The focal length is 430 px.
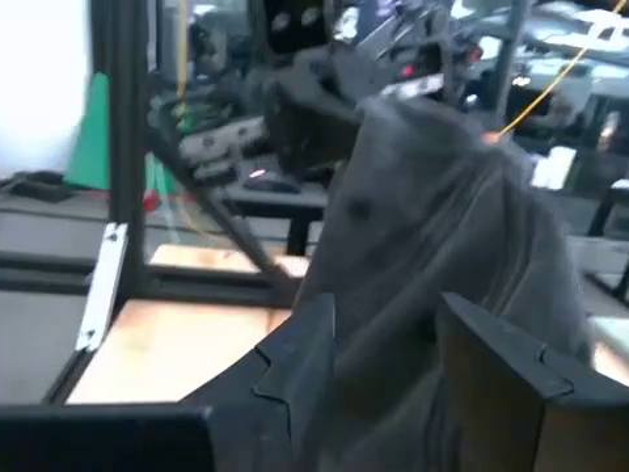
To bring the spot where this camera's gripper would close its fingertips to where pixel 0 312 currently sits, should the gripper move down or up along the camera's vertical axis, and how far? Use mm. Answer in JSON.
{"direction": "down", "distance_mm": 72}

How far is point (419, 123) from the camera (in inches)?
7.30

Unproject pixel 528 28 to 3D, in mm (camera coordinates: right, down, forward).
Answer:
(1794, -1741, 3382)

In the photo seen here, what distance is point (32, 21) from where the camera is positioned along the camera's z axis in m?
2.943

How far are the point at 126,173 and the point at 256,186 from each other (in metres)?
0.414

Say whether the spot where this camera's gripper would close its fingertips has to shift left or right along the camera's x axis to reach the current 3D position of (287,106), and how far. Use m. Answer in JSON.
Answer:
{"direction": "left", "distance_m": 0.035}

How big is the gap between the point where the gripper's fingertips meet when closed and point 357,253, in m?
0.079

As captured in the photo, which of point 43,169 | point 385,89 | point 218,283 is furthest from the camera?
point 43,169

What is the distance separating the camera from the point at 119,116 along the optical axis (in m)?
0.507

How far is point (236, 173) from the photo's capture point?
0.272m

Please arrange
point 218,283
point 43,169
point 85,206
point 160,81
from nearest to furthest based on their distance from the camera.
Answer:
point 160,81
point 218,283
point 85,206
point 43,169

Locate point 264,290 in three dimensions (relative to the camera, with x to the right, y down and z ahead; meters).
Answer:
(-0.073, 0.081, 0.641)

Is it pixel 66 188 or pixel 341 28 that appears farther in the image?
pixel 66 188

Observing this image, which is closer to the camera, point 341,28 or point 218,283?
point 341,28

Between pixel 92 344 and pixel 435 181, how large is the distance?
0.466m

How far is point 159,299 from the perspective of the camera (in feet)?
1.984

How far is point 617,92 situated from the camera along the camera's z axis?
353.5 cm

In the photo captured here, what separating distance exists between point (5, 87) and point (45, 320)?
3205 millimetres

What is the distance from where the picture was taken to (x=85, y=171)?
341.9 centimetres

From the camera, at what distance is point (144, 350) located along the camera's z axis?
0.505 meters

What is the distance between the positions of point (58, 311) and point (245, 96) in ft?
1.431

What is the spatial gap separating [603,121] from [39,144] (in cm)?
465.3

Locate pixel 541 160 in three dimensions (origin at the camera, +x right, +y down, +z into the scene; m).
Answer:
(1.251, -0.415, 2.224)

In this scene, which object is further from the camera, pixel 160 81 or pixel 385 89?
pixel 160 81

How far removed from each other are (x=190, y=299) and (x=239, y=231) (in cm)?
12.4

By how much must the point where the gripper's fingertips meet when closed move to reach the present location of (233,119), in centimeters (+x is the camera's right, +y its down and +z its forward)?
(-6.8, -8.8, 15.2)

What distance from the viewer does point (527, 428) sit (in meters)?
0.060
